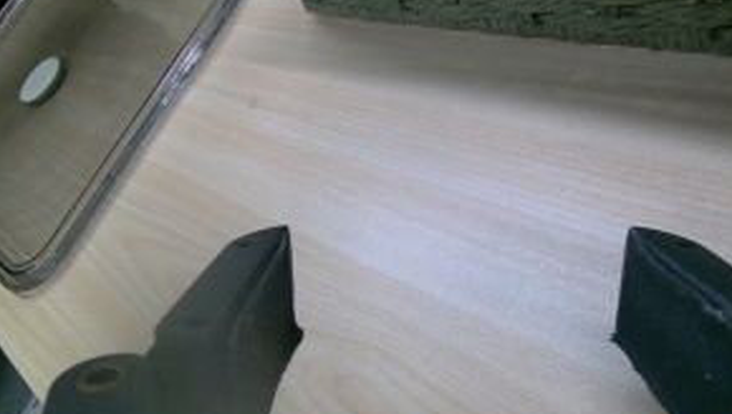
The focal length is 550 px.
Q1. what depth is the point at x=427, y=233 at
A rough figure will do.
A1. 17 centimetres from the camera.

Q2. Please give distance of the point at x=198, y=127 from the point at x=720, y=140. A rough figure will do.
A2. Looks like 21 centimetres.

Q3. Please determine whether the point at x=39, y=130 is closer to the camera than the point at x=198, y=127.
A3. No

